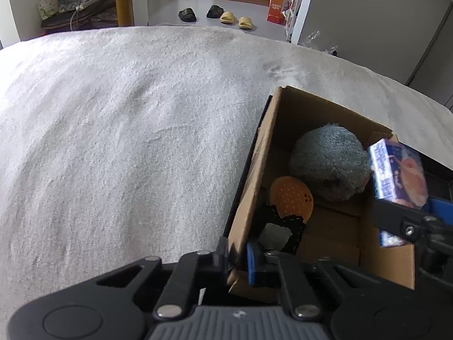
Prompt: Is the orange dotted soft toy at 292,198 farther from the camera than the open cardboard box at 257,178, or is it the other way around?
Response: orange dotted soft toy

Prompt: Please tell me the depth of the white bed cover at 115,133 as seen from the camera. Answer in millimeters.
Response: 285

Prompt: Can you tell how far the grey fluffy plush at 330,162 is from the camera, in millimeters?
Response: 201

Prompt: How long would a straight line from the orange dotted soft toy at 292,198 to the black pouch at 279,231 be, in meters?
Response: 0.037

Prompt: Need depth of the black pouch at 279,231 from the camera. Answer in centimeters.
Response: 19.6

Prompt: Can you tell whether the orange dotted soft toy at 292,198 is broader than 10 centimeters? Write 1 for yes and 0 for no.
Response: 0

